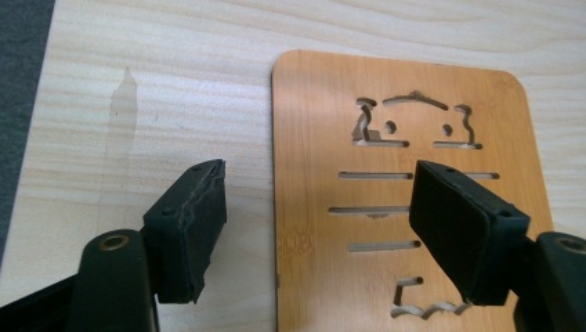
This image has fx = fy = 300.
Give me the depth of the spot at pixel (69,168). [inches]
4.3 inches

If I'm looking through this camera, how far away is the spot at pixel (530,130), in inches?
6.6 inches

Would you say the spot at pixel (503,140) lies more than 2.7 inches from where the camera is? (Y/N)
Y

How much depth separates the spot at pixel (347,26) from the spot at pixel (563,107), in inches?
0.9 inches

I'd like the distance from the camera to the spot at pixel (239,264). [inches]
4.6 inches

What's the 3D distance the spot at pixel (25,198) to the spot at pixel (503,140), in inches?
8.5 inches

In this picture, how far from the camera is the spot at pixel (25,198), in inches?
4.1 inches

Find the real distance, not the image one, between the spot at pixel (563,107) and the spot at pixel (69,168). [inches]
10.0 inches

